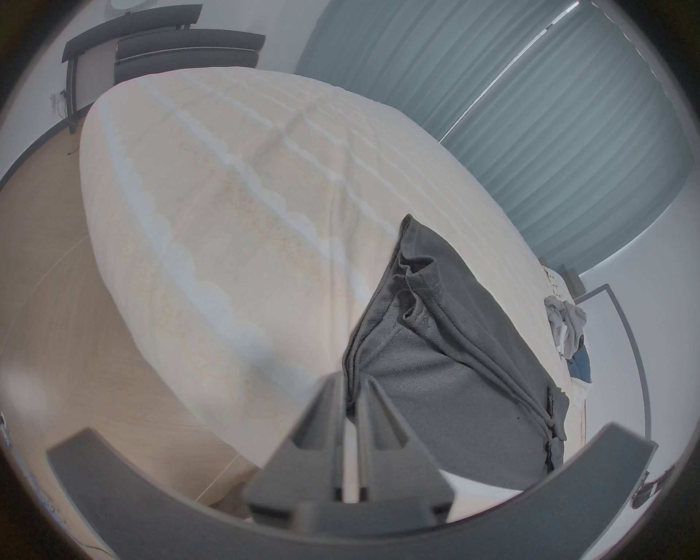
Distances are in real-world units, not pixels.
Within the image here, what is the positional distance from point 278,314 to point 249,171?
4.55 inches

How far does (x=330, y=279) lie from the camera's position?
0.118 metres

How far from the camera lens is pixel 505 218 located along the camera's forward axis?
0.773 meters

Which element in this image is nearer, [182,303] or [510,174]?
[182,303]

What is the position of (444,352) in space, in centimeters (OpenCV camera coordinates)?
(7.2, 5.4, 12.8)

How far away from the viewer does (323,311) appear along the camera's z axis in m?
0.106

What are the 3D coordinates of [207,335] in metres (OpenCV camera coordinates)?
(-0.065, 0.026, 0.073)

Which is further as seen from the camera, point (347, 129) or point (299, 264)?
point (347, 129)

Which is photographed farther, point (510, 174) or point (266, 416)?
point (510, 174)

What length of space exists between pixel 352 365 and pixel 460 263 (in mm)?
159

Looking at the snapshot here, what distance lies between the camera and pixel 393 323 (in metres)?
0.118

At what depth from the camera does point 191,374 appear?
64 millimetres

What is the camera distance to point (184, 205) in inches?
3.47

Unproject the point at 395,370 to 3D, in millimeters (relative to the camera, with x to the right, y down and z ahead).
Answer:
(28, 54, 105)

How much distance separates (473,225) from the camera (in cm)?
33.6

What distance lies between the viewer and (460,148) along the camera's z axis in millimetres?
1141

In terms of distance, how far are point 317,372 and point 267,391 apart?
0.026 m

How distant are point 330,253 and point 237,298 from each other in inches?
2.58

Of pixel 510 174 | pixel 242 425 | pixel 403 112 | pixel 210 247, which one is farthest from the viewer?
pixel 403 112

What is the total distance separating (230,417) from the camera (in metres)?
0.065

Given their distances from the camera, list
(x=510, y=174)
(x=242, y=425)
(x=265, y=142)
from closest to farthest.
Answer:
(x=242, y=425) < (x=265, y=142) < (x=510, y=174)

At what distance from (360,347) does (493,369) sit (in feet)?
0.472

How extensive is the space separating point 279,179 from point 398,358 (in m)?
0.158
